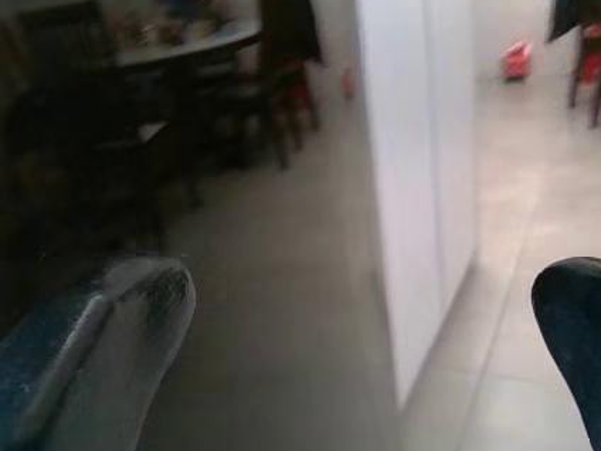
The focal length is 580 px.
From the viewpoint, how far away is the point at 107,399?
2.78 inches

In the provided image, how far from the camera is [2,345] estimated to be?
0.069 metres

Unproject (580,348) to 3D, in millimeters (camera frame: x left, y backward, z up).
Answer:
(-43, -87, -19)

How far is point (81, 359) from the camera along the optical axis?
65 mm

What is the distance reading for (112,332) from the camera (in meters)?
0.073

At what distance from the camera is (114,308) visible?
0.247 feet

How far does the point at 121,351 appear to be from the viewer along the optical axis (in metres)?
0.075

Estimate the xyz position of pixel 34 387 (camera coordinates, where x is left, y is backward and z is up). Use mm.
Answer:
(28, -62, -17)

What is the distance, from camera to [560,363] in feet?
0.312

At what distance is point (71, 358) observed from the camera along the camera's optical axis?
0.214 ft

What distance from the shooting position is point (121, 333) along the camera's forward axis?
0.075 meters

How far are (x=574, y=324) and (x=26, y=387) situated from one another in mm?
78

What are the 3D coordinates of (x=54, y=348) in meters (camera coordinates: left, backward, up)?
(0.028, -0.067, -0.014)

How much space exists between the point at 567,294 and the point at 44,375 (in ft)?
0.253
